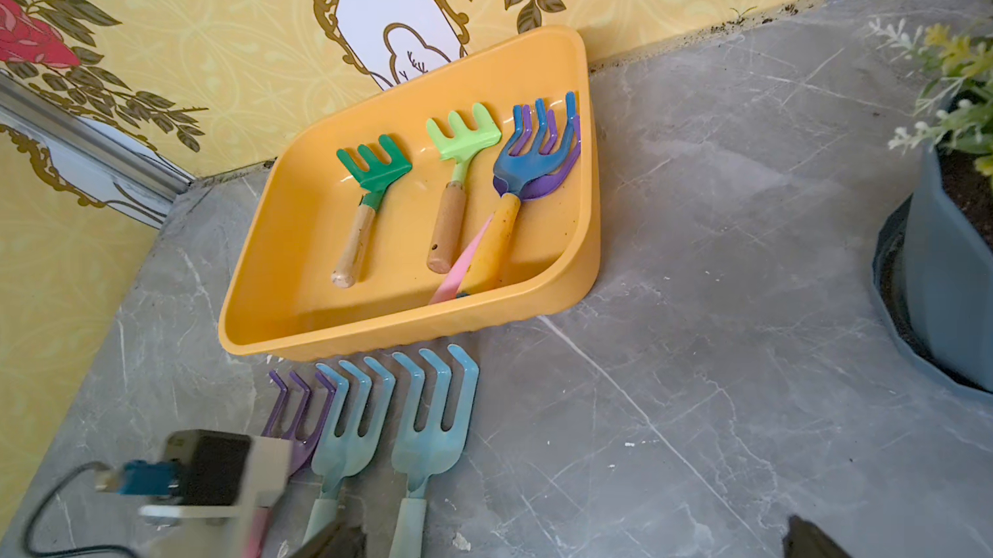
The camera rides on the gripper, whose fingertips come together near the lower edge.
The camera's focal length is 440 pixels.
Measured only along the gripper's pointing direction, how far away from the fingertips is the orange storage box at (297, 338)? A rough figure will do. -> 23 centimetres
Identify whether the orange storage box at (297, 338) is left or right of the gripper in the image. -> left
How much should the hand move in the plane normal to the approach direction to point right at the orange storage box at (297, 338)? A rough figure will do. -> left: 20 centimetres, down: 10 centimetres
